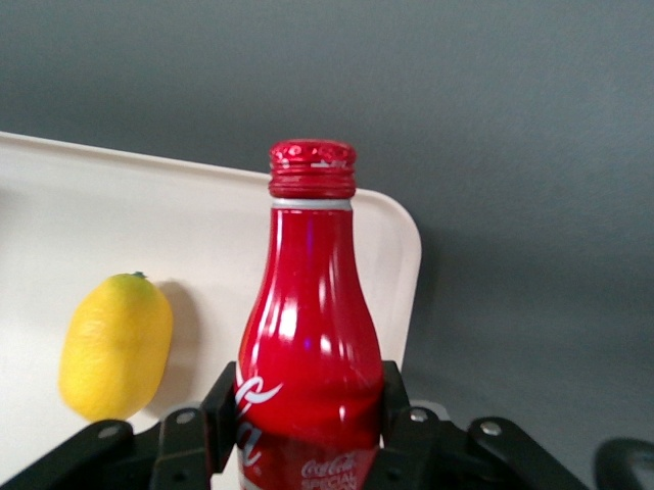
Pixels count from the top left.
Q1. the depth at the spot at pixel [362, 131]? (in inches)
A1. approx. 9.6in

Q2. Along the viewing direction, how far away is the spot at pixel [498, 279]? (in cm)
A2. approx. 22.8cm

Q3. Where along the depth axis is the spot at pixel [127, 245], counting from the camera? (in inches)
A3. approx. 10.0in

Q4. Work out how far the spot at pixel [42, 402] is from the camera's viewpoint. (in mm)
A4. approx. 250mm

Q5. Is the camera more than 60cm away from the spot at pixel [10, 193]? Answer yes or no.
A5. no

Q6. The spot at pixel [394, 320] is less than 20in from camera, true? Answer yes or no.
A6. yes

